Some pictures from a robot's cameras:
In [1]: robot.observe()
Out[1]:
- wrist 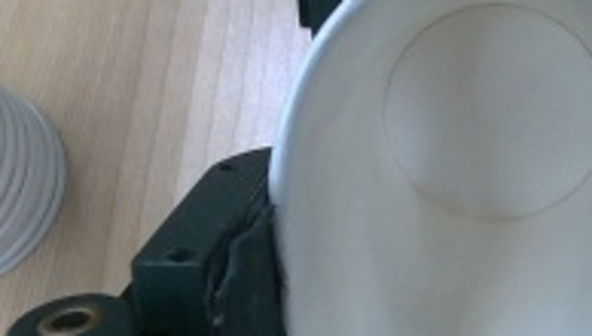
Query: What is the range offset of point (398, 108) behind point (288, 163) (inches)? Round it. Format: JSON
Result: {"estimate_in": 2}
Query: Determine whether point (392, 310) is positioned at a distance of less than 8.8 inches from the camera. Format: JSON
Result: {"estimate": true}
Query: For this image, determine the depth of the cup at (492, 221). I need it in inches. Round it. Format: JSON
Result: {"estimate_in": 6}
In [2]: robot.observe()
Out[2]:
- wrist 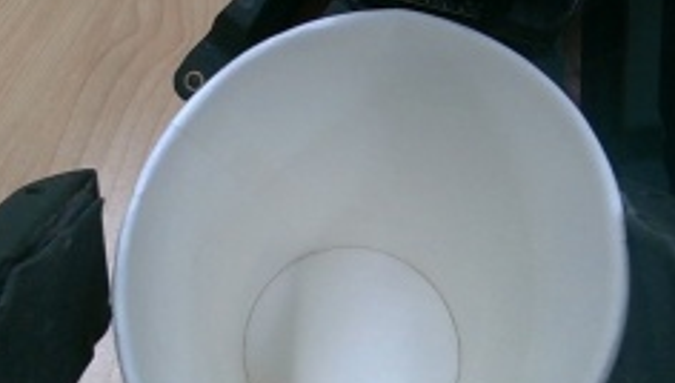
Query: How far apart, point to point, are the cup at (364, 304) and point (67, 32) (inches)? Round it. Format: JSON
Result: {"estimate_in": 10}
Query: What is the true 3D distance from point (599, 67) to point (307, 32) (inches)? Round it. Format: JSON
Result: {"estimate_in": 3}
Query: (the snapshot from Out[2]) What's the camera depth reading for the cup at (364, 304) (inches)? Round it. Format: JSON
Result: {"estimate_in": 5}
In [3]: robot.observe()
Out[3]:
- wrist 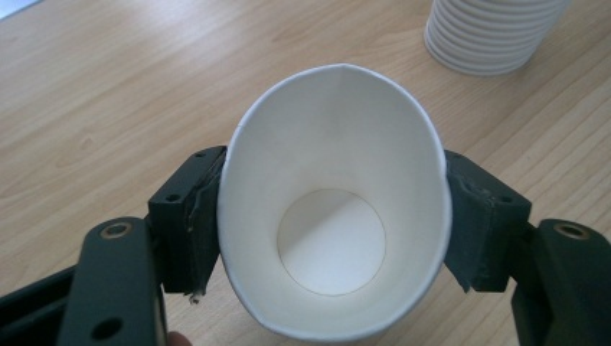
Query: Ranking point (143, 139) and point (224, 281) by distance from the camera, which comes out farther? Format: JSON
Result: {"estimate": "point (143, 139)"}
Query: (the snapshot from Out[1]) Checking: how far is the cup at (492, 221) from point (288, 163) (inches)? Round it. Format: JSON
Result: {"estimate_in": 3}
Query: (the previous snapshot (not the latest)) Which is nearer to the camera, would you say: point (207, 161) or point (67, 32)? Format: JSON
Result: {"estimate": "point (207, 161)"}
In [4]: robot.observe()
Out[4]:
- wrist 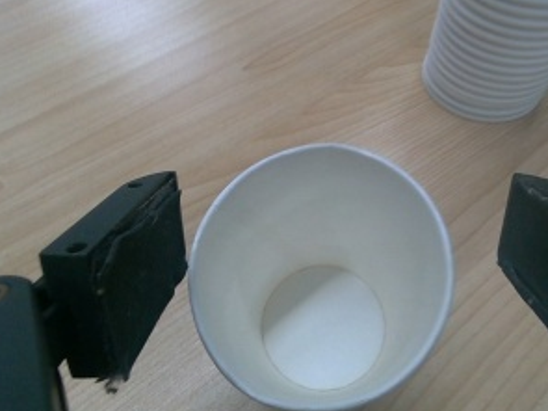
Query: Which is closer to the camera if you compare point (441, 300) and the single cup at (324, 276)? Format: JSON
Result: {"estimate": "point (441, 300)"}
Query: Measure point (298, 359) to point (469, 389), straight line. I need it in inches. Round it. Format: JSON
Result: {"estimate_in": 3}
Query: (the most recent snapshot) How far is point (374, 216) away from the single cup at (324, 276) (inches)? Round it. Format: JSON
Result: {"estimate_in": 2}
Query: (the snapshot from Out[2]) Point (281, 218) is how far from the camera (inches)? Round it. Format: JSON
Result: {"estimate_in": 4}
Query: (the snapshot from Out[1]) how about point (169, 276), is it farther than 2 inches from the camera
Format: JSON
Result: {"estimate": true}
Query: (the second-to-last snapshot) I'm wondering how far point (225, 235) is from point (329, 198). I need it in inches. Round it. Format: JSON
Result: {"estimate_in": 3}
